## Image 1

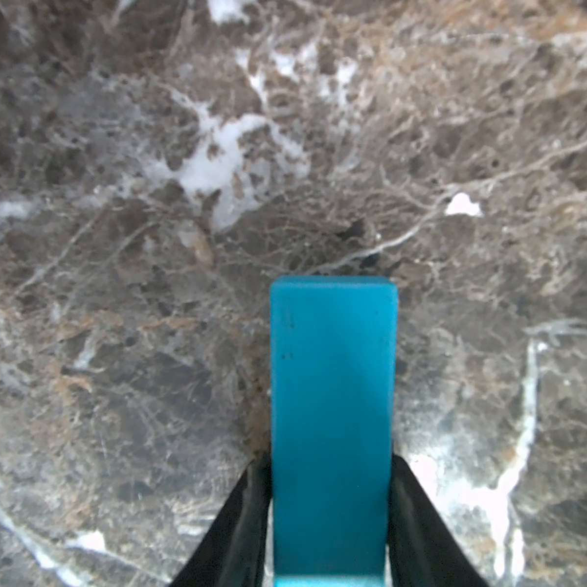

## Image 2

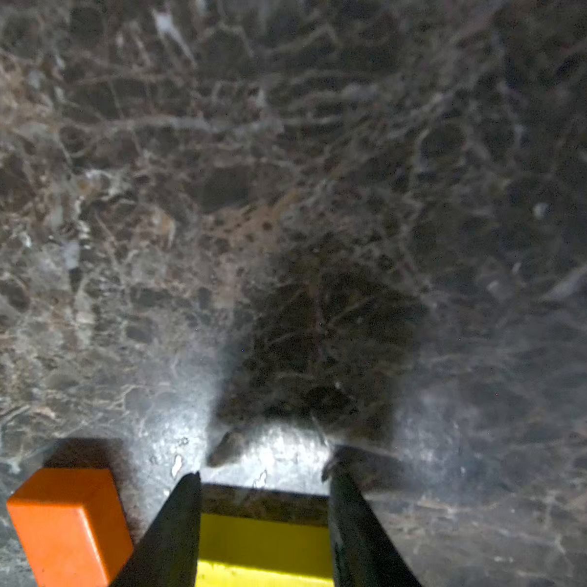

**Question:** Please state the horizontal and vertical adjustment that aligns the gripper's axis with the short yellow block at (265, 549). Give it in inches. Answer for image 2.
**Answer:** right: 0.0; down: 0.6

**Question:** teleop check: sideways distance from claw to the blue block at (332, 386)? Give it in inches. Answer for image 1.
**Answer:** right: 0.1

